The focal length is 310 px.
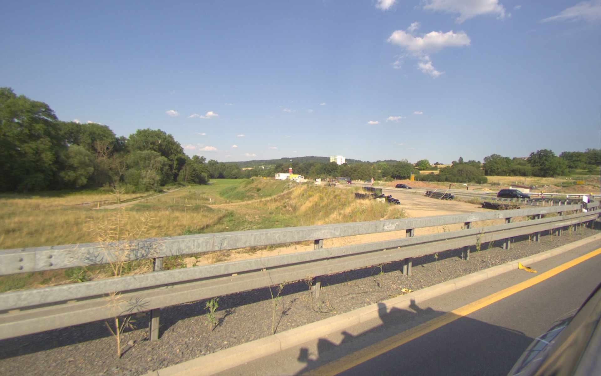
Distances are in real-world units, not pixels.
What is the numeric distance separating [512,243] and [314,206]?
54372mm

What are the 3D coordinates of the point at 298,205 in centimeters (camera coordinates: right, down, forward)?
(57, 484, 7313)

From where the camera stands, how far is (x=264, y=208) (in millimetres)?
77664

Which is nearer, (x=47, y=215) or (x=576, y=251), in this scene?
(x=576, y=251)

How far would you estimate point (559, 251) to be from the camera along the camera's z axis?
22.8ft

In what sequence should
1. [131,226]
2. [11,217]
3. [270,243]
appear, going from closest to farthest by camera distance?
1. [270,243]
2. [131,226]
3. [11,217]

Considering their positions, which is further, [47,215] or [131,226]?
[47,215]

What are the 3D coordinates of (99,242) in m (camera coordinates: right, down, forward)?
(-24.36, 6.90, 38.48)

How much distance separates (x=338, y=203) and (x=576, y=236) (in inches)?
1670

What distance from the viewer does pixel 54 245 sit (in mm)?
35401

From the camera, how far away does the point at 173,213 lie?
6557cm

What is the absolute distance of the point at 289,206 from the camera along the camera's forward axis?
7117cm

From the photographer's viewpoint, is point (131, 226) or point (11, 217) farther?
point (11, 217)

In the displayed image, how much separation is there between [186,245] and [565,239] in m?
27.8

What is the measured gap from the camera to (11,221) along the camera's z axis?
49551mm

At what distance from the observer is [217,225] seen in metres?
54.0

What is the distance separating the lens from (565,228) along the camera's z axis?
10.4m

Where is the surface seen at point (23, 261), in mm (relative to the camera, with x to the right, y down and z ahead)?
(-20672, 5604, 23577)

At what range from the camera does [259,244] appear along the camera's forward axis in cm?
3983

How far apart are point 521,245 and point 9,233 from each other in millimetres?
56283

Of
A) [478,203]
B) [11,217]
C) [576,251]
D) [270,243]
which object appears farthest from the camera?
[11,217]

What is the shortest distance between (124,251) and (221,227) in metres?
22.9

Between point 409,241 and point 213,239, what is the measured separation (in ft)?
85.5
